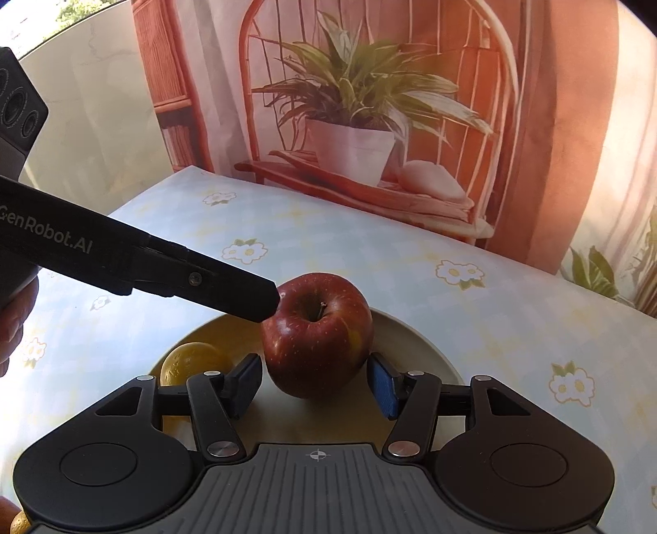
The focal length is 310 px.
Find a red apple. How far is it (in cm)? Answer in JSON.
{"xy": [318, 336], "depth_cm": 14.0}
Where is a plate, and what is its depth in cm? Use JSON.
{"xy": [277, 417], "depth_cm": 16.6}
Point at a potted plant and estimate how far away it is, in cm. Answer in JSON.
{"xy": [361, 95], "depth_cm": 32.7}
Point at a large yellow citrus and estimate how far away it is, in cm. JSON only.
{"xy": [188, 360], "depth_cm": 15.1}
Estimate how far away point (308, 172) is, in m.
0.467
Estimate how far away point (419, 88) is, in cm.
28.0
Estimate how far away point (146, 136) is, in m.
0.744
